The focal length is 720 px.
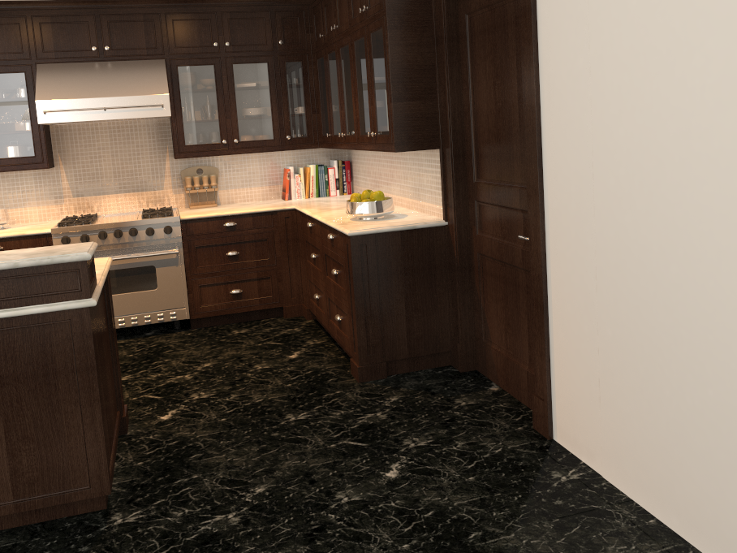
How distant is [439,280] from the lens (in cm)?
437

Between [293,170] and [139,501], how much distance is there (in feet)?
11.5

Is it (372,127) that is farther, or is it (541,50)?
(372,127)

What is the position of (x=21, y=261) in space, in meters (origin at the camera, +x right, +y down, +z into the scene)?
(-1.31, -0.06, 2.73)

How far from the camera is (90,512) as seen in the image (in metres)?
3.07

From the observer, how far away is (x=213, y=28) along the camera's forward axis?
5.59 m

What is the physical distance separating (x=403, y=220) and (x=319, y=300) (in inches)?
47.4

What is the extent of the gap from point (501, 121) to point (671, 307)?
154cm

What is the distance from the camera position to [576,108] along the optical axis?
9.31ft

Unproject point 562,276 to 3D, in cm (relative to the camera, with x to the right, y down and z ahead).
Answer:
(85, 0, 314)

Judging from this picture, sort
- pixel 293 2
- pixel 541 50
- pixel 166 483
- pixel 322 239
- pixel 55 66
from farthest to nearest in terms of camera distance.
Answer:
pixel 293 2, pixel 55 66, pixel 322 239, pixel 166 483, pixel 541 50

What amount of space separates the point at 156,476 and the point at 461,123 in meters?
2.44

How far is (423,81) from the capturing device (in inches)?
162

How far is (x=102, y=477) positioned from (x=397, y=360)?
1911 millimetres

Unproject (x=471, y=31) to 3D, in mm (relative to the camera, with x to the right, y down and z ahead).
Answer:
(569, -1355, 3859)

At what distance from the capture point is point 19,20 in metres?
5.20

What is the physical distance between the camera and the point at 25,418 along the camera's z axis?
9.40ft

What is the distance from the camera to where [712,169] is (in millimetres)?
2183

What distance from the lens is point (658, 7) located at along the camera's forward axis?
2293mm

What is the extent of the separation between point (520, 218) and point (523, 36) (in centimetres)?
92

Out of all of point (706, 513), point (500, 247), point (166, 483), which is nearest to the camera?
point (706, 513)

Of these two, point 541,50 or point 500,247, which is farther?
point 500,247

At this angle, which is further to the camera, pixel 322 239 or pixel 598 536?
pixel 322 239
